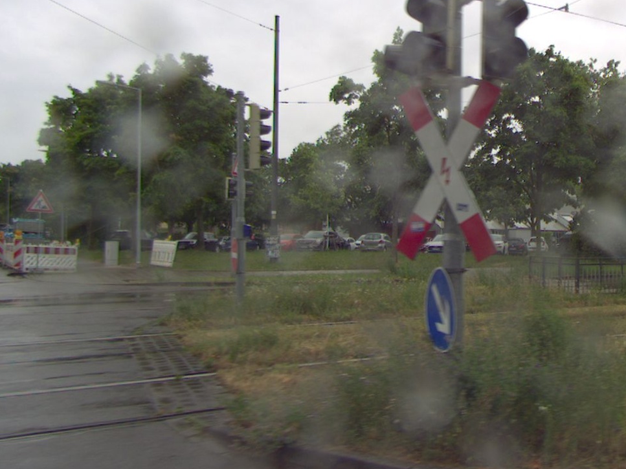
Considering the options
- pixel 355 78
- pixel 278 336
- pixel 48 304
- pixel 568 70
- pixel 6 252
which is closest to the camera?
pixel 568 70

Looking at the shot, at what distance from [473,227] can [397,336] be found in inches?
172

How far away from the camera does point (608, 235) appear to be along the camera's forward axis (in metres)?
29.6

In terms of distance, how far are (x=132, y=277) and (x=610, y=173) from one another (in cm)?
2017

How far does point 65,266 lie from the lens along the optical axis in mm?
26893

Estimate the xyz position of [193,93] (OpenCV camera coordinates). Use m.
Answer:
(-5.06, -5.96, 29.52)

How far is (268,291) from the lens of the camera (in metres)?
12.6

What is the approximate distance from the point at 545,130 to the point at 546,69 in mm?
24747

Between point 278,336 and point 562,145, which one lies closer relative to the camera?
point 278,336

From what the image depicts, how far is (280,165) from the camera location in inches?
3088

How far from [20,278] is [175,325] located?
17572mm

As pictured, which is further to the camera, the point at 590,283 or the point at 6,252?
the point at 6,252

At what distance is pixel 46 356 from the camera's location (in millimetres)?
25652

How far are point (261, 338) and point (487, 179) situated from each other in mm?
23271

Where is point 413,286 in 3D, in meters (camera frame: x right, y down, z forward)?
(2.01, 1.00, 12.59)

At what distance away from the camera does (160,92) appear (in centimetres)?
2947

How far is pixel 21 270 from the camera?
80.2 feet

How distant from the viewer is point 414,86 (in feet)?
15.2

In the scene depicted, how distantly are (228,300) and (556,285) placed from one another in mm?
7121

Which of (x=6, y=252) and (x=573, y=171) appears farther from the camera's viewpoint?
(x=6, y=252)

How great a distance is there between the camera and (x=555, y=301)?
1278cm

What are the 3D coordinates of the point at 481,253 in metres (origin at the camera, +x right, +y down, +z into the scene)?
(1.17, 0.13, 4.31)

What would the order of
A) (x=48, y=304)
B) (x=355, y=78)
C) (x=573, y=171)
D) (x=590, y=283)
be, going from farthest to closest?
(x=573, y=171), (x=48, y=304), (x=590, y=283), (x=355, y=78)
